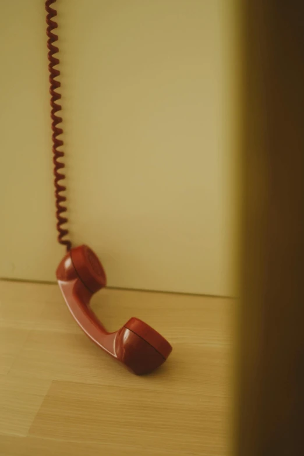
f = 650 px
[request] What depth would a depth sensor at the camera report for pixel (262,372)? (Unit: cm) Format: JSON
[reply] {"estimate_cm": 51.6}
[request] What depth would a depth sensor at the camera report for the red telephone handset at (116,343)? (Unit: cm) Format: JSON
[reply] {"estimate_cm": 87.5}
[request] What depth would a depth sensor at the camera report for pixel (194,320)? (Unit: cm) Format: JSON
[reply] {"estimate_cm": 98.0}
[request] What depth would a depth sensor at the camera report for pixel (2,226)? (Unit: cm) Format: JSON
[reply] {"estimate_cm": 104.2}
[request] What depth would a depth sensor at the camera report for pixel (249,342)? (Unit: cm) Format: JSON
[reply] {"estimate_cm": 51.6}
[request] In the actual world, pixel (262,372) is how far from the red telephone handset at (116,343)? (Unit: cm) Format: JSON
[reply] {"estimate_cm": 38.6}
